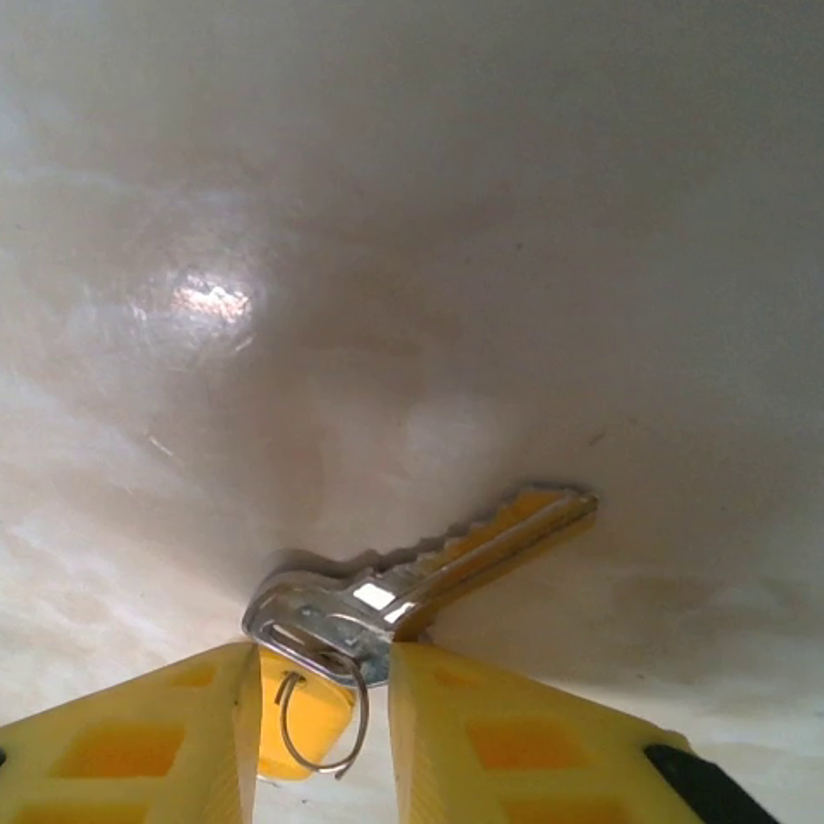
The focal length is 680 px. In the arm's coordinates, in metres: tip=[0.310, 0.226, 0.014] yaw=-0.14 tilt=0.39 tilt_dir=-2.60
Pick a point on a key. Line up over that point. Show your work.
Key: pixel (459, 558)
Where the gripper would land: (331, 657)
Offset right in the image ≈ 0.015 m
Offset up in the image ≈ 0.024 m
Image right, in the arm's axes = (cos(yaw), sin(yaw)) = (cos(-0.14), sin(-0.14)) = (0.990, -0.140)
Image up, in the arm's axes = (-sin(yaw), cos(yaw)) = (0.140, 0.990)
Move = offset right · image right + offset up · image up = 0.015 · (0.990, -0.140) + 0.024 · (0.140, 0.990) = (0.018, 0.022) m
Target = tip + move = (0.310, 0.226) + (0.018, 0.022) = (0.328, 0.248) m
Distance to move = √(0.018² + 0.022²) = 0.028 m
Lined up to begin with (within 0.02 m)? 0.028 ≥ 0.02, so no
